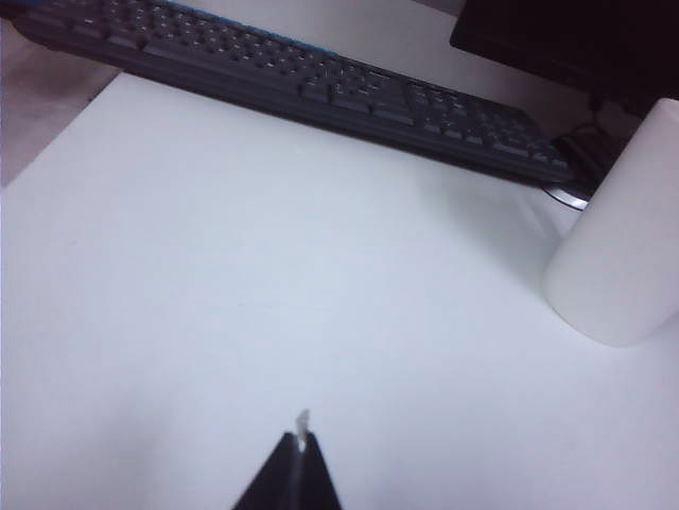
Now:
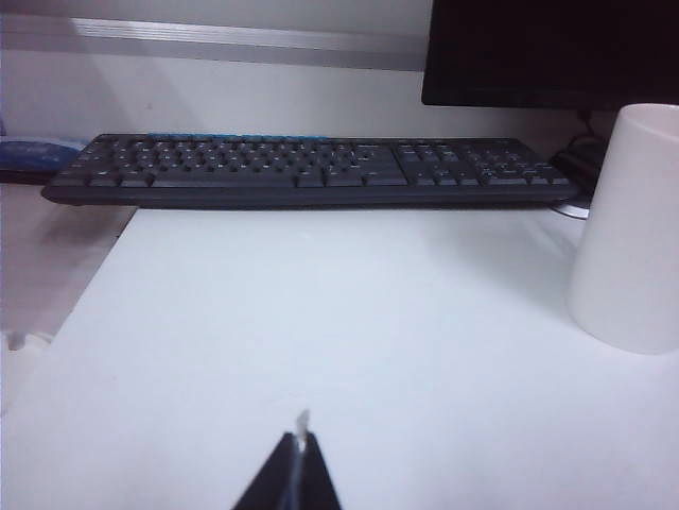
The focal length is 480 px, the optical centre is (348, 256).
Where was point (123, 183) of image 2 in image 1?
[111, 38]
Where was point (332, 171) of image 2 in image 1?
[339, 90]
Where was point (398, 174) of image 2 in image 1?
[405, 113]
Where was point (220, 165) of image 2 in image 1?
[220, 49]
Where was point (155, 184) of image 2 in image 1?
[146, 49]
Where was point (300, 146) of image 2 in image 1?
[309, 54]
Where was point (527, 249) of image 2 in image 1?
[513, 221]
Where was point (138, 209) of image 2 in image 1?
[121, 73]
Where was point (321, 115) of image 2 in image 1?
[335, 29]
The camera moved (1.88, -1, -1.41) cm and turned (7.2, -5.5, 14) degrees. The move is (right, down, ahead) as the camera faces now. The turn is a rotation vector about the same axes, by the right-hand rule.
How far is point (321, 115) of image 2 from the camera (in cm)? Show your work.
Same point in image 1: (335, 29)
Lens distortion: small
With the camera's turn undone = (335, 29) rotated by (-7.2, 5.5, -14) degrees = (336, 103)
Disparity in x = 336 - 321 = 15 px
Pixels from centre = 336 - 348 = -12 px
Depth = (focal length · move right - pixels from centre · move ahead) / disparity = (480 · 1.88 - (-12) · (-1.41)) / 15 = (902.4 - 16.92) / 15 = 885.48 / 15 = 59.0 cm
